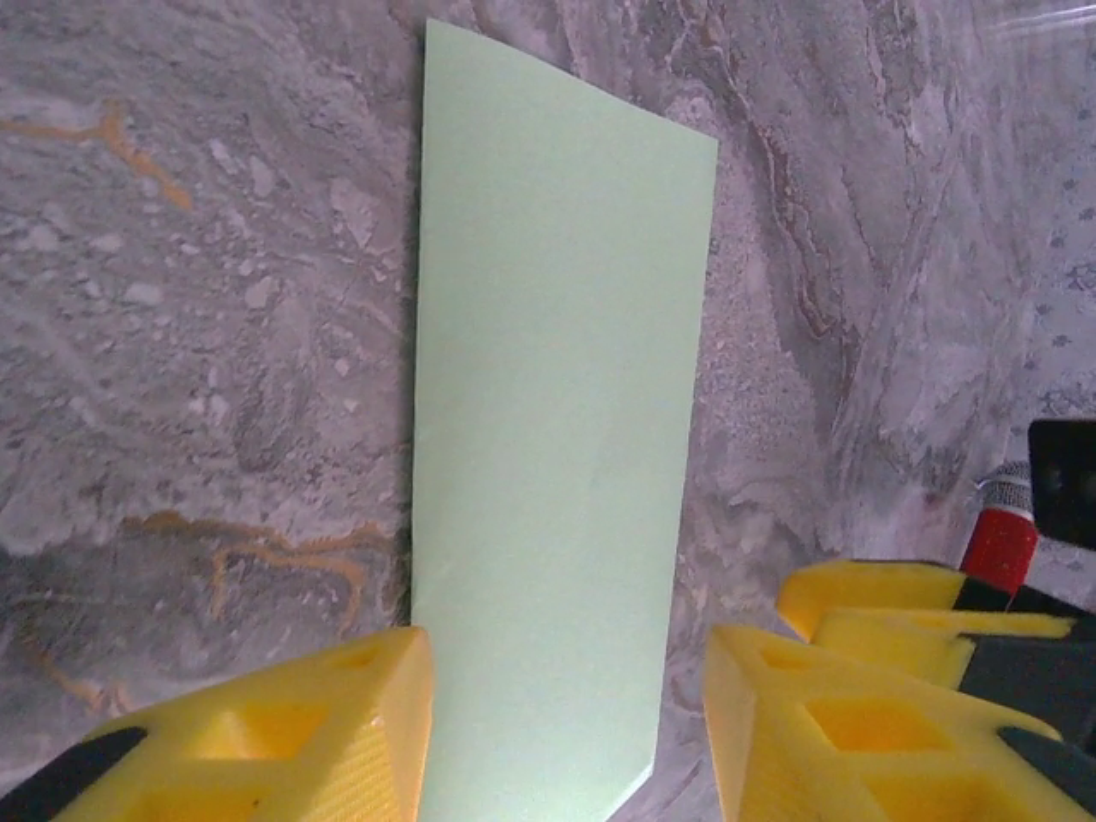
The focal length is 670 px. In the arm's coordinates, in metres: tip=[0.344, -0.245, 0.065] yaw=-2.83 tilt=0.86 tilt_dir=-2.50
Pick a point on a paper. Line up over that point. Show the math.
Paper: at (569, 197)
Where the gripper would land: (372, 565)
Offset right in the picture ≈ 0.052 m
Offset up in the picture ≈ 0.069 m
Picture right, in the arm's axes = (cos(yaw), sin(yaw)) = (cos(-2.83), sin(-2.83)) = (-0.952, -0.307)
Picture up, in the arm's axes = (-sin(yaw), cos(yaw)) = (0.307, -0.952)
Move = offset right × picture right + offset up × picture up = 0.052 × (-0.952, -0.307) + 0.069 × (0.307, -0.952) = (-0.028, -0.082) m
New position = tip + move = (0.344, -0.245) + (-0.028, -0.082) = (0.316, -0.327) m
Distance to move = √((-0.028)² + (-0.082)²) = 0.087 m
Lined up to begin with (within 0.02 m)? 0.087 ≥ 0.02, so no
